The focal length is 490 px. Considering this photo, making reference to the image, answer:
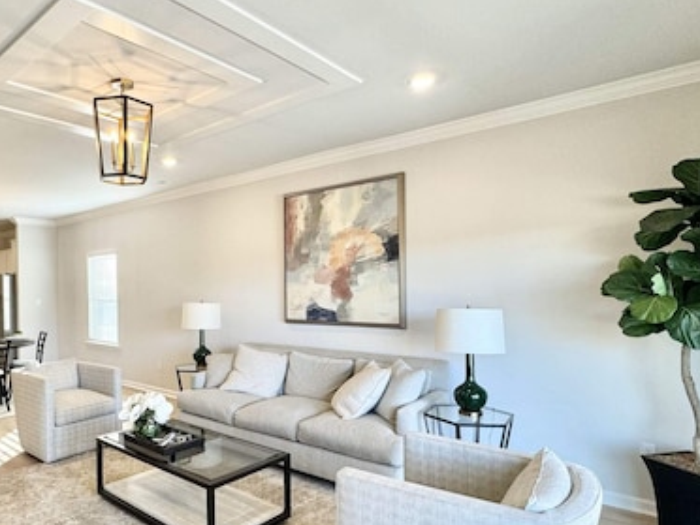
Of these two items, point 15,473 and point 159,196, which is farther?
point 159,196

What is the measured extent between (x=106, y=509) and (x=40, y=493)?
1.93 feet

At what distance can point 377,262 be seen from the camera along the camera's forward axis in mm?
4498

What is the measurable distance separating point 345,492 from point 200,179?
446cm

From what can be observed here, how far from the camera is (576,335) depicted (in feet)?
12.2

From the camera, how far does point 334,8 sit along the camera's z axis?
238 centimetres

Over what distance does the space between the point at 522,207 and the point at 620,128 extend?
726 millimetres

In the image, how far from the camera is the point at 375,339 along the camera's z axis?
178 inches

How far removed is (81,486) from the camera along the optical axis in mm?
3166

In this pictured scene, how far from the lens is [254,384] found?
4387 millimetres

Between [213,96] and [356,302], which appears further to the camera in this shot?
[356,302]

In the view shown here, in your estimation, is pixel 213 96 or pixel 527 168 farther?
pixel 527 168

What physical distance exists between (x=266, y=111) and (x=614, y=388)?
3015mm

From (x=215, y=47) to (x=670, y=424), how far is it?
3.52 meters

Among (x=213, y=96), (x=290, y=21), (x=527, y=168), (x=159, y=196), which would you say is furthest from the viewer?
(x=159, y=196)

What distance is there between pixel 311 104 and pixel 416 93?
0.70 m

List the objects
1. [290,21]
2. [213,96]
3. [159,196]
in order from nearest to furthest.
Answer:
[290,21] < [213,96] < [159,196]

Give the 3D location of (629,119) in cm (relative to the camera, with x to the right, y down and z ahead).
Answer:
(171, -89, 364)

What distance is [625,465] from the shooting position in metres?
3.52

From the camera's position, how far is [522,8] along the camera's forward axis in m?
2.56

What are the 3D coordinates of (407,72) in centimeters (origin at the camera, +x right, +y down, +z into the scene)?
(30, -112, 315)

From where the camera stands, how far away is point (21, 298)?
7411 mm

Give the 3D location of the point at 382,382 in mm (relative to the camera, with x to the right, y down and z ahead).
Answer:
(208, 922, 3791)
